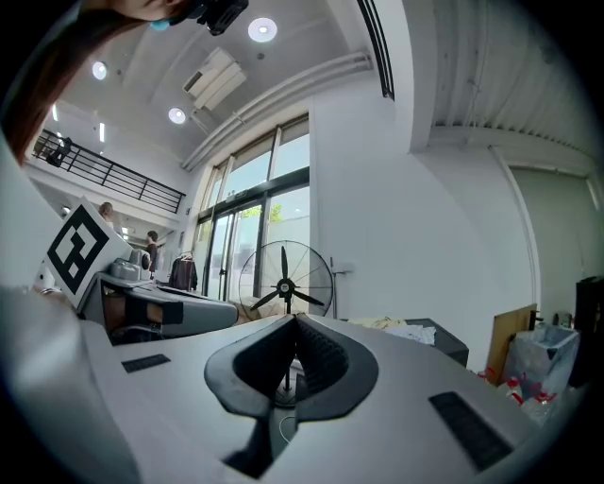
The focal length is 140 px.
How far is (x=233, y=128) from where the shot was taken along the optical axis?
267.0 cm

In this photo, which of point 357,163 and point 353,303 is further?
point 357,163

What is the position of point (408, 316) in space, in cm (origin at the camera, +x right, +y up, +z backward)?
(83.3, -55.6, -86.7)

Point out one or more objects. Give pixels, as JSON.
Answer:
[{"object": "machine", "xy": [446, 342]}]

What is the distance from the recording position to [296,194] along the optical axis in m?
2.039

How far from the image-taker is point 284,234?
196.2 cm

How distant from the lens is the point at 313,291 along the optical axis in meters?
1.118

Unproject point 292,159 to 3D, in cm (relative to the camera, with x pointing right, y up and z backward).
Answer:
(-12.6, 145.1, -224.5)

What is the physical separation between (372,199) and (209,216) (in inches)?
135.74

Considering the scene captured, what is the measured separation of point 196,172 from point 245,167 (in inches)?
93.65

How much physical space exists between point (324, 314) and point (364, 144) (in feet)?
5.873

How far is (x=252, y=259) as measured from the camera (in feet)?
6.913

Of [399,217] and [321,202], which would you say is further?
[321,202]

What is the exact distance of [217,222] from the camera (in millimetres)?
2888

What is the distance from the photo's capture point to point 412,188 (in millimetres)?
1037

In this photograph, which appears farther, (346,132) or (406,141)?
(346,132)

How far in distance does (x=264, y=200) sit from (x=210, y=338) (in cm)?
234.1

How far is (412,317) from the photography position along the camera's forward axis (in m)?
0.847
